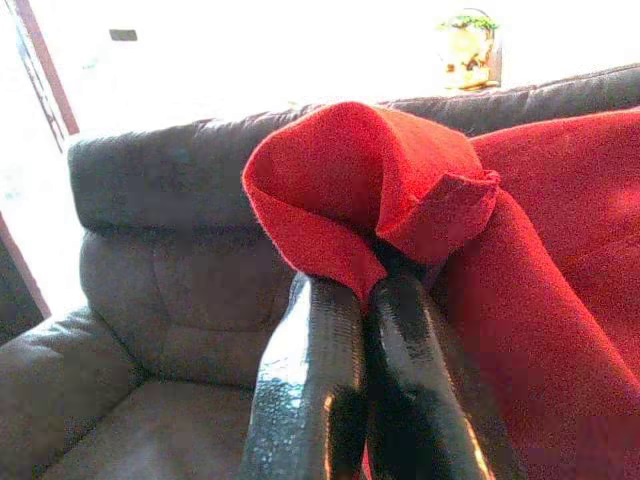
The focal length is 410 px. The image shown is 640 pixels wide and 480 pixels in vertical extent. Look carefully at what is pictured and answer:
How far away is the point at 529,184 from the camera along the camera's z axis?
10.7 centimetres

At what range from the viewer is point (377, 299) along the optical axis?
71 millimetres

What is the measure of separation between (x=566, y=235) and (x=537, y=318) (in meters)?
0.033

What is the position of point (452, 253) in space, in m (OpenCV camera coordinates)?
(0.028, 0.003, 0.089)

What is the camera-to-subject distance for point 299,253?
75 mm

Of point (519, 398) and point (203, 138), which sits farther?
point (203, 138)

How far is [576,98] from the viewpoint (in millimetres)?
523

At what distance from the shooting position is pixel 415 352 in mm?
60

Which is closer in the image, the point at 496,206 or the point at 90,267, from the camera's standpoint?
the point at 496,206

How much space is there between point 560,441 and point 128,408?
2.996 ft

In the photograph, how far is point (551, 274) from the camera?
0.083 m

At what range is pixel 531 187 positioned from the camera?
0.350ft

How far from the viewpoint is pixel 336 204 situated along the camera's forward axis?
84 millimetres

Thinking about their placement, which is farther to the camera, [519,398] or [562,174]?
[562,174]

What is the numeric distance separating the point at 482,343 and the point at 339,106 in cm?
5.4

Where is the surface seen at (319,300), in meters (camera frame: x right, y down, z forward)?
(-0.001, 0.010, 0.069)
